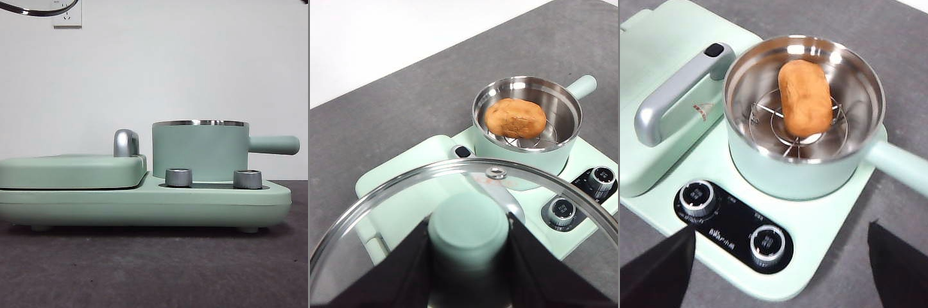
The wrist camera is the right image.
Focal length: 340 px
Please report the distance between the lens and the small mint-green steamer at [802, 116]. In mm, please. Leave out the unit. 321
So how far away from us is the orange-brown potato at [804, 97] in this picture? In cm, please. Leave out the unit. 32.6
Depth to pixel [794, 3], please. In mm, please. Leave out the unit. 617
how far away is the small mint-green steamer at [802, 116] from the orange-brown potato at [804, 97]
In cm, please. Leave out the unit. 2.0
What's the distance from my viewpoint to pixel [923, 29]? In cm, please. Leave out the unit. 59.5
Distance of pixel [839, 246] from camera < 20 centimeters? no
